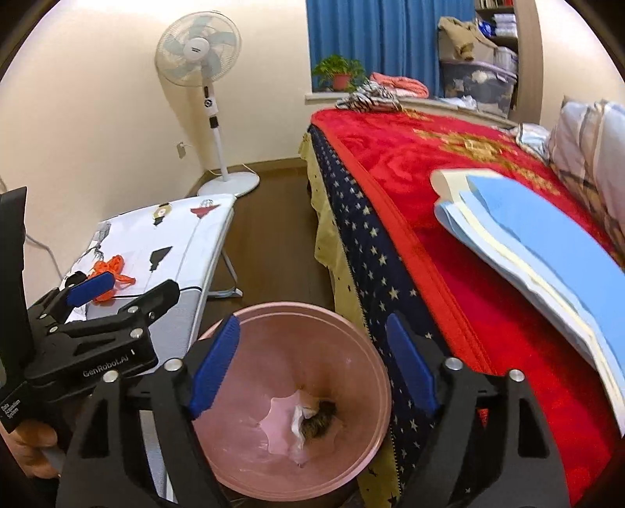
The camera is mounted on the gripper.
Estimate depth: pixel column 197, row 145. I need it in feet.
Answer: 4.4ft
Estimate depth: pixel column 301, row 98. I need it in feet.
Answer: 4.1ft
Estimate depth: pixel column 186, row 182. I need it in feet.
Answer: 4.0ft
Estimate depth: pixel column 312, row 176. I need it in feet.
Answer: 2.5ft
